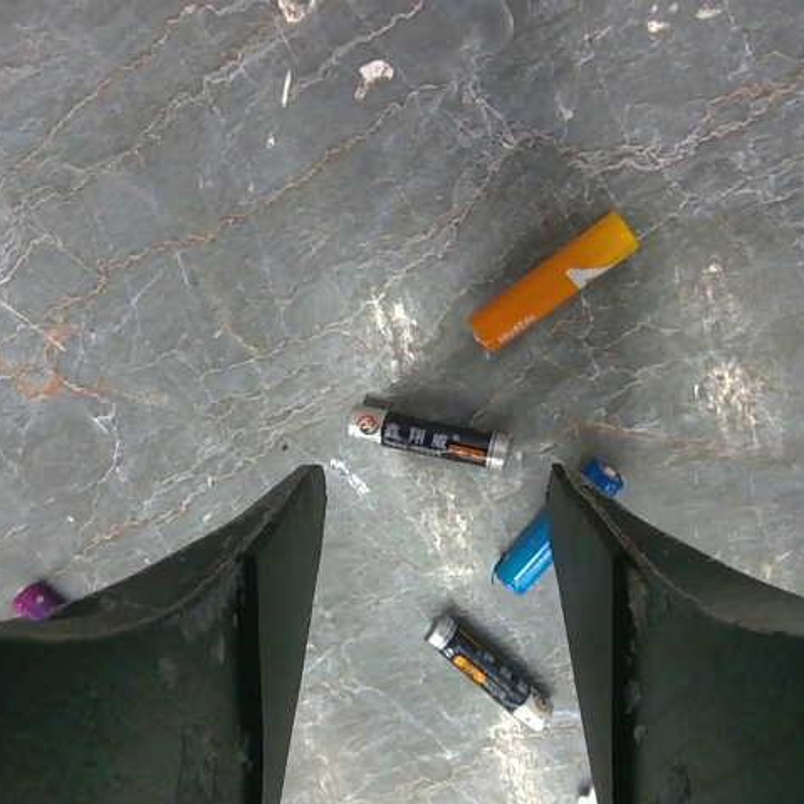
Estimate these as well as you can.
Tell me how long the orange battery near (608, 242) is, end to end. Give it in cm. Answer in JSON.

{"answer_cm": 4.3}

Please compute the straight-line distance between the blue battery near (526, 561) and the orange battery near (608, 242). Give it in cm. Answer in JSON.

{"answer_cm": 8.4}

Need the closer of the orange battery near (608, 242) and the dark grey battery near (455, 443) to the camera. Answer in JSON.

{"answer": "orange battery"}

